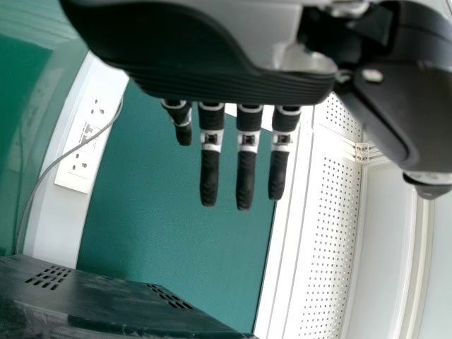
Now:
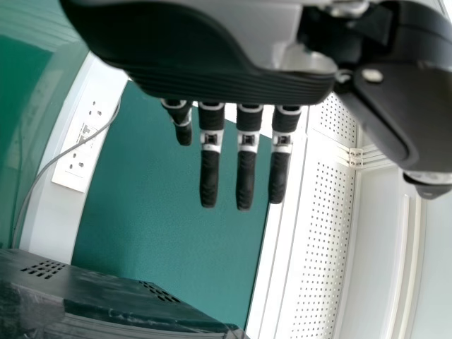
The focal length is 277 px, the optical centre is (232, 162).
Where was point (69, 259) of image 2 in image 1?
[74, 262]
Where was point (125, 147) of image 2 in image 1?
[129, 146]
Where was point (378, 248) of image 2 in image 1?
[386, 244]
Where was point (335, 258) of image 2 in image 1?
[343, 254]
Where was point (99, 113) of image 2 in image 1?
[102, 111]
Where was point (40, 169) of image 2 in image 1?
[42, 172]
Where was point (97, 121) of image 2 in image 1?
[99, 120]
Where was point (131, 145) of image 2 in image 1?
[134, 144]
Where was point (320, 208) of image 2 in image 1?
[327, 204]
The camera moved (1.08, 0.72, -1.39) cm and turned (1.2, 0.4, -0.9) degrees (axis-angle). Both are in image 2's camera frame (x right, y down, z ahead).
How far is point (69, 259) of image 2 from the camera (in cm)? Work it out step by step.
In image 1: (74, 262)
Lens distortion: too large to triangulate
Depth by eye: about 46.6 cm
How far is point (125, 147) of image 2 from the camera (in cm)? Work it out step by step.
In image 1: (129, 146)
Lens distortion: too large to triangulate
Depth by eye: about 57.4 cm
